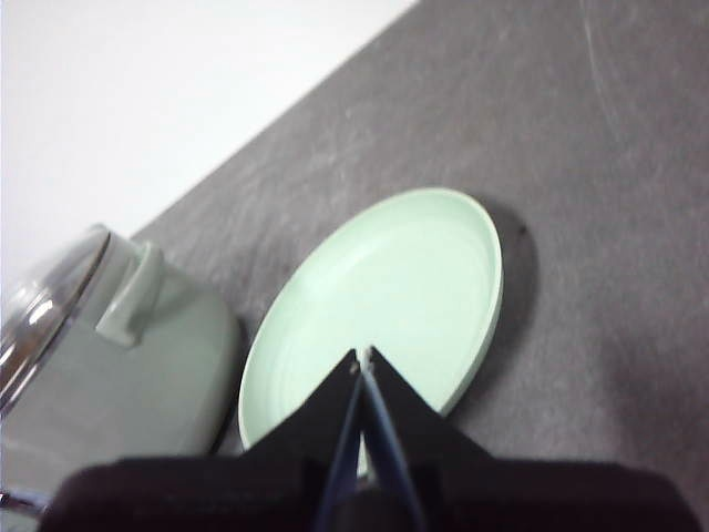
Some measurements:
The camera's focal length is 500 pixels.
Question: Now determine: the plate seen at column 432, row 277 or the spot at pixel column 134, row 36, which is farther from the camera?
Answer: The spot at pixel column 134, row 36.

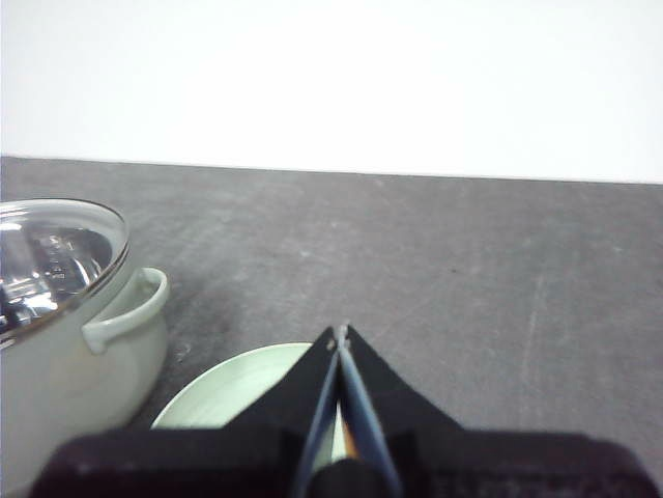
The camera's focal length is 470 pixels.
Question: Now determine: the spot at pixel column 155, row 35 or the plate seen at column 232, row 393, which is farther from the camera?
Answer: The spot at pixel column 155, row 35.

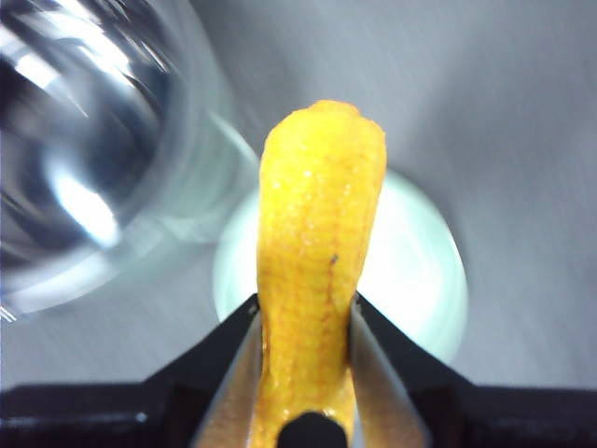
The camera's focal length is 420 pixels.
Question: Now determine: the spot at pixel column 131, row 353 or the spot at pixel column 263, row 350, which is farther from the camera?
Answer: The spot at pixel column 131, row 353.

